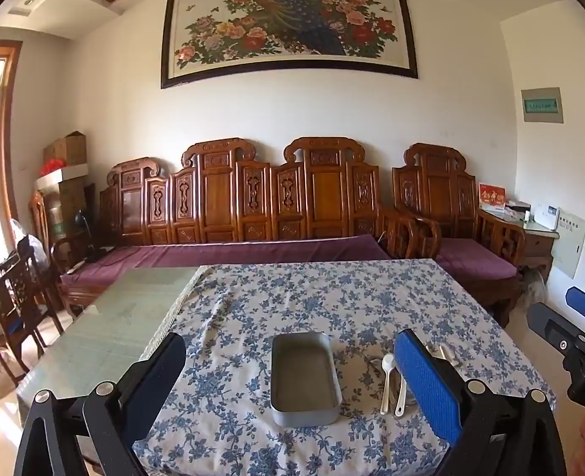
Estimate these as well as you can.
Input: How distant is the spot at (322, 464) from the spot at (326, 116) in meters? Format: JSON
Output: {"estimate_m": 1.72}
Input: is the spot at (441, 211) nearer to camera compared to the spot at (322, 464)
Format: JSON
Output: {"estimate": false}
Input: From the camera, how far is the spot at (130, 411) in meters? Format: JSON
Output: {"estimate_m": 0.06}
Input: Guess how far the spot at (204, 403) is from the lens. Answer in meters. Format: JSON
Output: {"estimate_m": 0.40}
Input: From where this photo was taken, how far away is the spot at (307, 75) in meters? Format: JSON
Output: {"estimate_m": 1.47}
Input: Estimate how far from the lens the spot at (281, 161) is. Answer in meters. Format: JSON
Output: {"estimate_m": 1.65}
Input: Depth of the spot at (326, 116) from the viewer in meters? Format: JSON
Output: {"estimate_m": 1.56}
